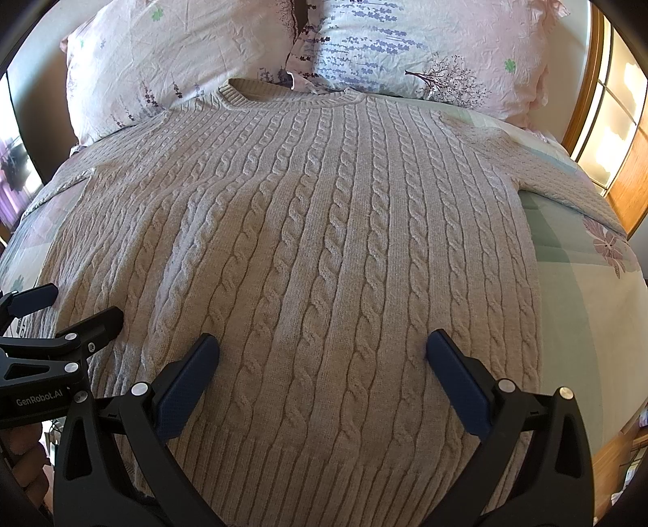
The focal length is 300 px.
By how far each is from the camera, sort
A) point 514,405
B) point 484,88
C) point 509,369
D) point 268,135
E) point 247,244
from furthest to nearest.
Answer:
1. point 484,88
2. point 268,135
3. point 247,244
4. point 509,369
5. point 514,405

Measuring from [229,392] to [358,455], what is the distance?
5.8 centimetres

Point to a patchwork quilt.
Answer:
(587, 284)

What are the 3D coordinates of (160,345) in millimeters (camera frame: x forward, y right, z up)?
(99, -76, -32)

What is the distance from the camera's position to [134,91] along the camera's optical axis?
1.012 feet

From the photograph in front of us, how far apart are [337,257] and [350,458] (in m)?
0.093

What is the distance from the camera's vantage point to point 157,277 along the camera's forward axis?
121 millimetres

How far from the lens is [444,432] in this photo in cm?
9.1

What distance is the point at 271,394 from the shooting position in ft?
0.330

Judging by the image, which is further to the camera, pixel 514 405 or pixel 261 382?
pixel 261 382

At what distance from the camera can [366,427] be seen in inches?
3.74

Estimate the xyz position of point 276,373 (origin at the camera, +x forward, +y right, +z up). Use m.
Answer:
(0.105, -0.023, -0.041)

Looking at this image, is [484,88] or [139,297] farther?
[484,88]

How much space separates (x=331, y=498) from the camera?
0.079 metres

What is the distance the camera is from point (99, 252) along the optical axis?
127 mm

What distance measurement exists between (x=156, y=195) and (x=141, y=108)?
0.396 meters

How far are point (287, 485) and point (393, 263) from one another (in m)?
0.113

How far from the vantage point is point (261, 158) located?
7.45 inches
